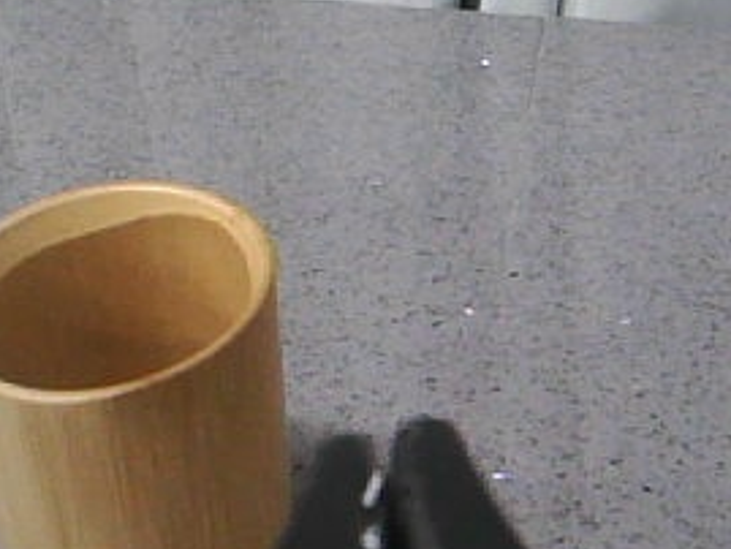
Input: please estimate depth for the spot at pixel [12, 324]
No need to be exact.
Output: 14 in
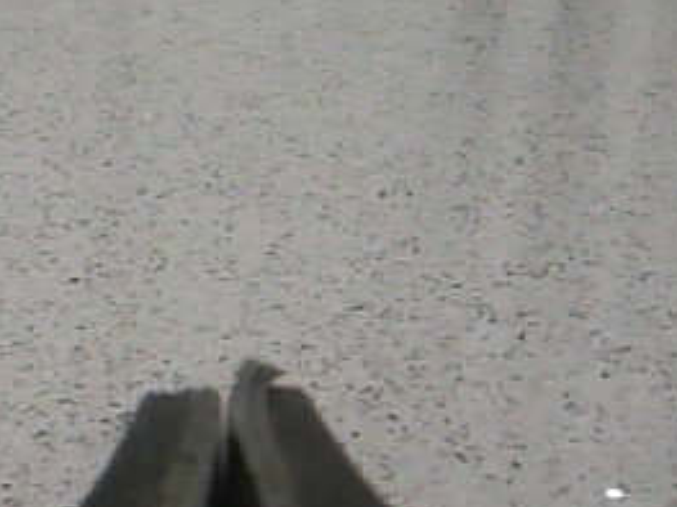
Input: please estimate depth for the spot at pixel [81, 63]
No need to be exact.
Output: 17 in
